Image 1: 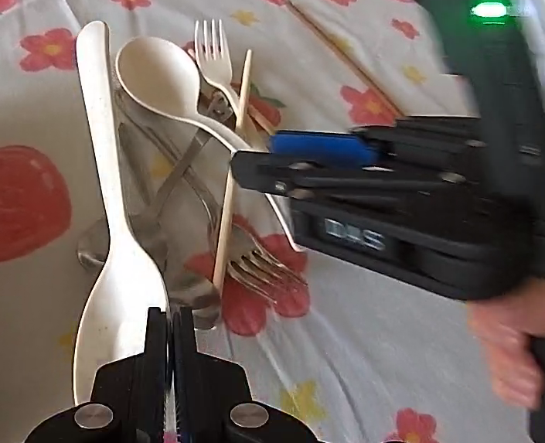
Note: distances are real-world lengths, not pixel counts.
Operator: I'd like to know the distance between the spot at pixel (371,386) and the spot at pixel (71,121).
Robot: The estimated distance from the spot at pixel (71,121) to the spot at pixel (371,386) is 228 mm.
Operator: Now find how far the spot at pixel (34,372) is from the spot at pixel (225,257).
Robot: The direct distance between the spot at pixel (225,257) and the spot at pixel (34,372) works out to 108 mm.
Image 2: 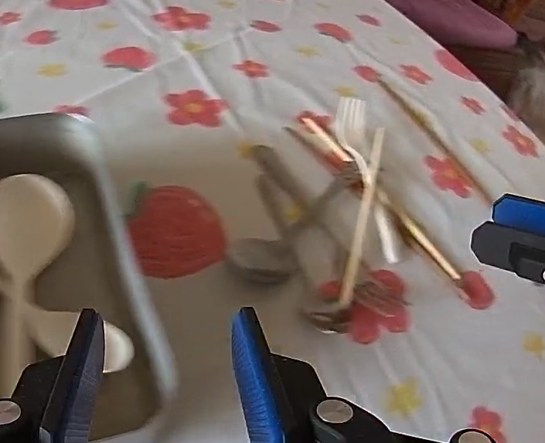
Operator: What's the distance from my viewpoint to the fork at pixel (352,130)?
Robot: In camera coordinates, the fork at pixel (352,130) has a depth of 425 mm.
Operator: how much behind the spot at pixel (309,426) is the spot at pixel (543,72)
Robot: Relative to the camera, the spot at pixel (543,72) is deeper than the spot at pixel (309,426) by 1517 mm.
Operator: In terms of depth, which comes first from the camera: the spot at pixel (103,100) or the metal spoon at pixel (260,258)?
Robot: Between the spot at pixel (103,100) and the metal spoon at pixel (260,258), the one that comes first in depth is the metal spoon at pixel (260,258).
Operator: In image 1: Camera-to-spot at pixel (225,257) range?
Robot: The spot at pixel (225,257) is at a depth of 236 mm.
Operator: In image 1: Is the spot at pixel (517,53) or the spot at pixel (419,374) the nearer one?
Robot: Comparing how far the spot at pixel (517,53) and the spot at pixel (419,374) are from the camera, the nearer is the spot at pixel (517,53).
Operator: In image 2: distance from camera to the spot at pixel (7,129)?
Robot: Relative to the camera, the spot at pixel (7,129) sits at a depth of 265 mm.
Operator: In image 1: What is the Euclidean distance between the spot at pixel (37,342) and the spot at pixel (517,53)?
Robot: A string stretched from the spot at pixel (37,342) to the spot at pixel (517,53) would measure 212 mm.
